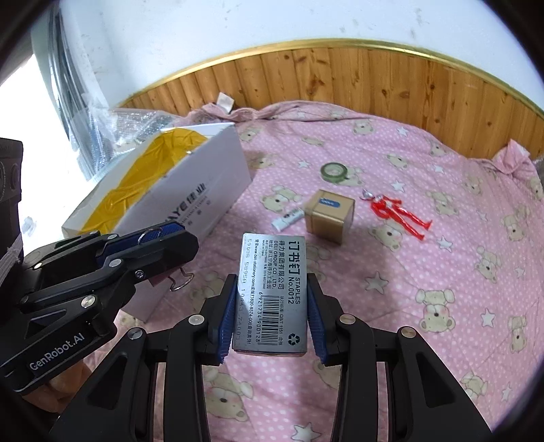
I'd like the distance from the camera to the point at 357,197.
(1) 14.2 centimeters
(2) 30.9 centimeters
2
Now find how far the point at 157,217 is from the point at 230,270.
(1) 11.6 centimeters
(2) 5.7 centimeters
1
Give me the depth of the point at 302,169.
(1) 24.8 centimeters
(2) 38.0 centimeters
2
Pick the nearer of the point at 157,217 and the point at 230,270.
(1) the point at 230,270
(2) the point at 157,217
2
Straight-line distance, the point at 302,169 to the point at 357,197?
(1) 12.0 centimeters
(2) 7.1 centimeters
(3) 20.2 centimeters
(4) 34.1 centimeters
1
